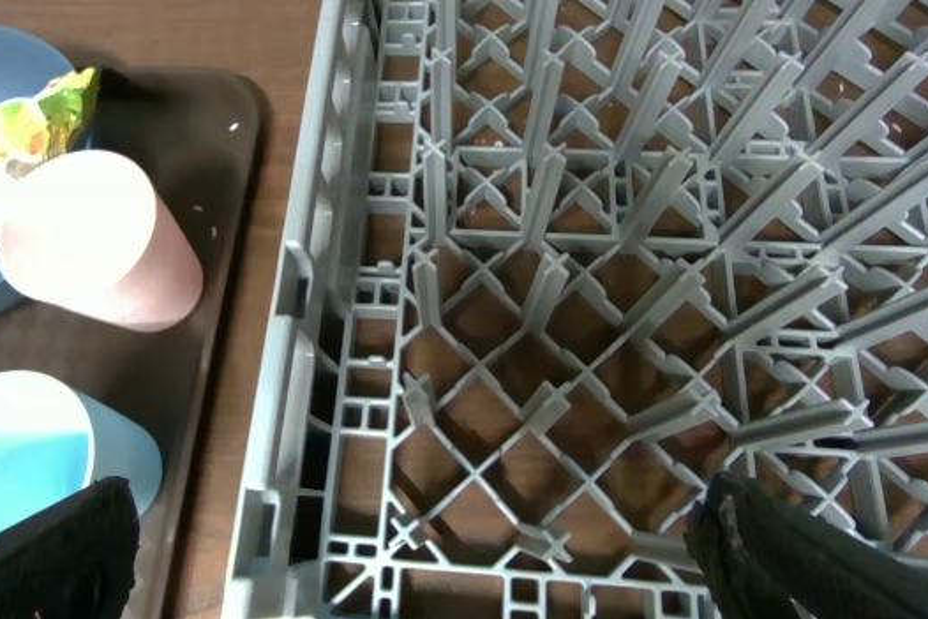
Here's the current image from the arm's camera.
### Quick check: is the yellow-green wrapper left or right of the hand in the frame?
Left

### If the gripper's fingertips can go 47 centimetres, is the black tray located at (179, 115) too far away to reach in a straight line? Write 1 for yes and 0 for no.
0

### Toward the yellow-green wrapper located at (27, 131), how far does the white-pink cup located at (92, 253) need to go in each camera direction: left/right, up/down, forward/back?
Left: 7.4 centimetres, up: 8.0 centimetres, forward: 6.2 centimetres

